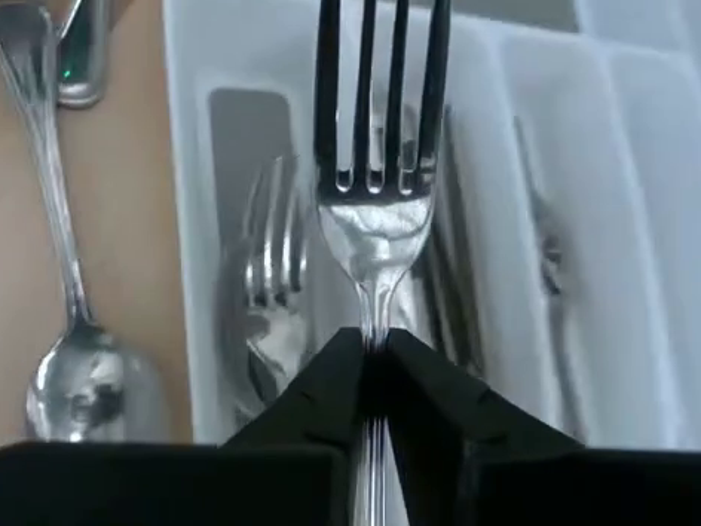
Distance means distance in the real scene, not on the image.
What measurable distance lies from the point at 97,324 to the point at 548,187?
203 mm

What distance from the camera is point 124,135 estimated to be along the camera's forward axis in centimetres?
16.9

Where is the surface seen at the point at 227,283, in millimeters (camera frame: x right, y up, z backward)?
(-42, -7, -162)

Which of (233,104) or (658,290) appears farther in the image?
(658,290)

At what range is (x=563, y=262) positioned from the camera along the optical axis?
0.23 m

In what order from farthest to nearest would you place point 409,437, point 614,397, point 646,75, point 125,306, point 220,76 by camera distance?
point 646,75
point 614,397
point 220,76
point 125,306
point 409,437

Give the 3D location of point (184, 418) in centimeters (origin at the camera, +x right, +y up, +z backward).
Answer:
(-5.5, -5.2, -15.5)

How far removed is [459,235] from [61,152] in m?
0.15

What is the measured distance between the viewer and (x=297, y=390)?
74 mm

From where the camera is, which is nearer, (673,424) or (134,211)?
(134,211)

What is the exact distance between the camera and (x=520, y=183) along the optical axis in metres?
0.18

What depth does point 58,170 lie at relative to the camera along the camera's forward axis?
157 millimetres

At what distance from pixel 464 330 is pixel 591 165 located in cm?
9.7

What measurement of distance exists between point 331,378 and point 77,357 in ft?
0.35

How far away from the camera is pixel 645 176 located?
0.26m

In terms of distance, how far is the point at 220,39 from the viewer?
17.7cm

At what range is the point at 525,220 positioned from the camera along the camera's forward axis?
180 mm
